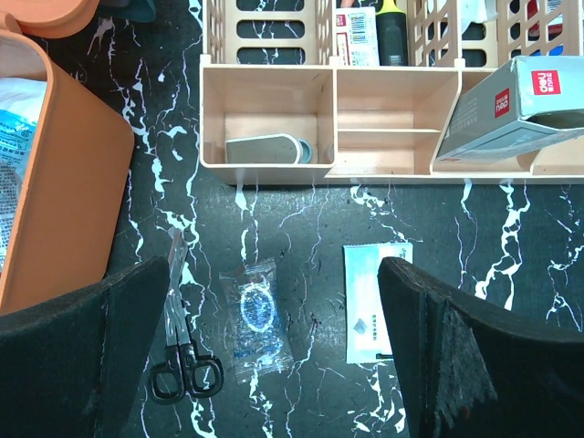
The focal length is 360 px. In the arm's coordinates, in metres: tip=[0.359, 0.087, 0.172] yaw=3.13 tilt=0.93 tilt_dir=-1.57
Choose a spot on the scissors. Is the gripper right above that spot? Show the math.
Scissors: pixel (183, 360)
Spot straight below the gripper: (279, 251)
Gap right in the picture ~ -0.080 m
Gap up in the picture ~ -0.093 m
Picture right, in the arm's axes = (cos(yaw), sin(yaw)) = (cos(3.13), sin(3.13)) = (-1.000, 0.012)
Picture up, in the arm's axes = (-sin(yaw), cos(yaw)) = (-0.012, -1.000)
Move = gap right * picture right + gap up * picture up = -0.080 * (-1.000, 0.012) + (-0.093) * (-0.012, -1.000) = (0.081, 0.092) m
Goal = tip + move = (0.359, 0.087) + (0.081, 0.092) = (0.440, 0.179) m
Length of the move = sqrt(0.081**2 + 0.092**2) = 0.123 m
Lined up (within 0.02 m)? 0.123 >= 0.02, so no
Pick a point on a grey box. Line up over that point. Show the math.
Grey box: pixel (526, 109)
Spot straight below the gripper: (279, 251)
Gap right in the picture ~ 0.120 m
Gap up in the picture ~ 0.072 m
Picture right, in the arm's axes = (cos(yaw), sin(yaw)) = (cos(3.13), sin(3.13)) = (-1.000, 0.012)
Picture up, in the arm's axes = (-sin(yaw), cos(yaw)) = (-0.012, -1.000)
Move = gap right * picture right + gap up * picture up = 0.120 * (-1.000, 0.012) + 0.072 * (-0.012, -1.000) = (-0.121, -0.071) m
Goal = tip + move = (0.359, 0.087) + (-0.121, -0.071) = (0.238, 0.016) m
Length of the move = sqrt((-0.121)**2 + (-0.071)**2) = 0.140 m
Lined up before the move (within 0.02 m)? 0.140 >= 0.02, so no
